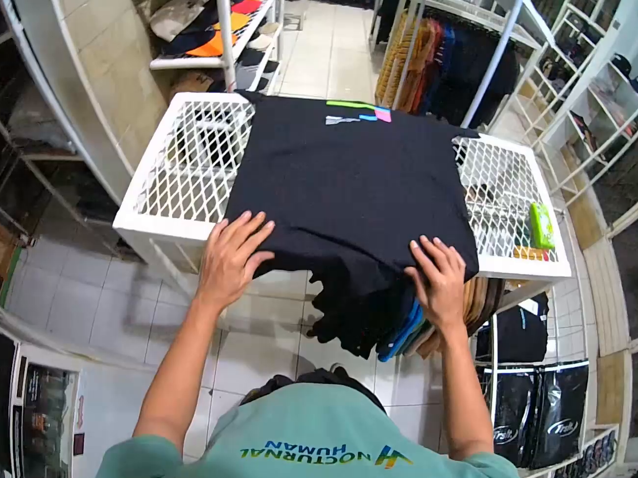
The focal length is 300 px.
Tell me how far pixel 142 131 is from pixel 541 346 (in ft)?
5.463

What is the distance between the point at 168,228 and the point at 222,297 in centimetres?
15.8

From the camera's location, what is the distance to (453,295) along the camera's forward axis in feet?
1.526

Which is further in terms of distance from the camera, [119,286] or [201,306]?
[119,286]

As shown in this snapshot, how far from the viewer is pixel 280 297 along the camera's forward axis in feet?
4.860

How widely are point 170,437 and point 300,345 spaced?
3.730ft

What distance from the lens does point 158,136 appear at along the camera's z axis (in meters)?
0.571

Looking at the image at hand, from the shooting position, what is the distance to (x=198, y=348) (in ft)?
1.340

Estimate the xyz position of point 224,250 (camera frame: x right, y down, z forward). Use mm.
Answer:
(-149, 18, 460)

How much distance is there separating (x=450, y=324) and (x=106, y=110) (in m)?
0.938

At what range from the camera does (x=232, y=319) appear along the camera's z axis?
4.638 feet

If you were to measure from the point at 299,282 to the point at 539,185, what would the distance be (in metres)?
1.185

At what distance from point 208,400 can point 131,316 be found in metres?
0.613

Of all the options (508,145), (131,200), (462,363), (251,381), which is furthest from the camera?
(251,381)

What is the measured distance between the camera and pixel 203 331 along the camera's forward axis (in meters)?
0.424

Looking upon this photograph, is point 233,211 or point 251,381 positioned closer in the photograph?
point 233,211

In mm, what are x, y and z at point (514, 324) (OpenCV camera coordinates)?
(766, 338, 966)

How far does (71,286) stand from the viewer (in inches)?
49.53

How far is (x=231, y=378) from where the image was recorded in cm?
129.1

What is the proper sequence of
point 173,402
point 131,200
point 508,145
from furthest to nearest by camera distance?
1. point 508,145
2. point 131,200
3. point 173,402

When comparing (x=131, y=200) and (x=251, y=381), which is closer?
(x=131, y=200)

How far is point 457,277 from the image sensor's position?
0.473 metres

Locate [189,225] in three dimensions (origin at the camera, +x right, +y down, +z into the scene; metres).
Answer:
(-0.224, -0.022, 0.488)
